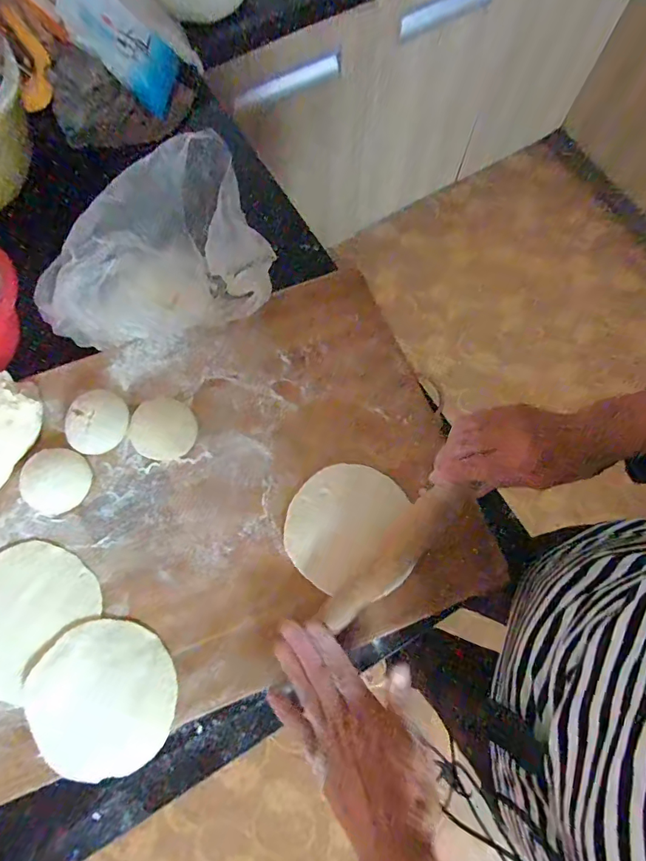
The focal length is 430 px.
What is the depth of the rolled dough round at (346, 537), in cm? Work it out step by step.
Edges: (389, 477), (296, 570)
Physical span ≈ 13.3 cm
Apparent span = √((389 − 296)² + (570 − 477)²) = 132 px
Distance from the camera = focal length × physical span / apparent span = 430 × 13.3 / 132 = 43.3 cm
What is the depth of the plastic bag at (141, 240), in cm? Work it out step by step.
Edges: (34, 302), (243, 210)
Physical span ≈ 23.6 cm
Apparent span = √((243 − 34)² + (302 − 210)²) = 228 px
Distance from the camera = focal length × physical span / apparent span = 430 × 23.6 / 228 = 44.5 cm
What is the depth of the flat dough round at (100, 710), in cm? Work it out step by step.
Edges: (98, 618), (98, 783)
Physical span ≈ 15.2 cm
Apparent span = 783 − 618 = 165 px
Distance from the camera = focal length × physical span / apparent span = 430 × 15.2 / 165 = 39.6 cm
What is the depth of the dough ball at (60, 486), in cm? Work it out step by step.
Edges: (18, 481), (92, 481)
Physical span ≈ 7.7 cm
Apparent span = 92 − 18 = 74 px
Distance from the camera = focal length × physical span / apparent span = 430 × 7.7 / 74 = 44.7 cm
